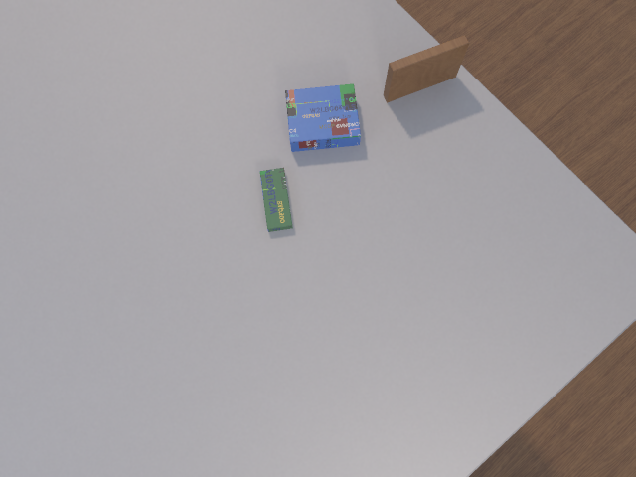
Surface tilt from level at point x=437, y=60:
89 deg
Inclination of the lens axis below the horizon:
74 deg
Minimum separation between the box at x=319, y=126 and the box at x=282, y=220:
2.6 cm
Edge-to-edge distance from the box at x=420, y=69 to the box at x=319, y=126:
3.7 cm
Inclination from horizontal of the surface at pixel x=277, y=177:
0 deg
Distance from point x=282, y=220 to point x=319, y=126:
11.9 cm
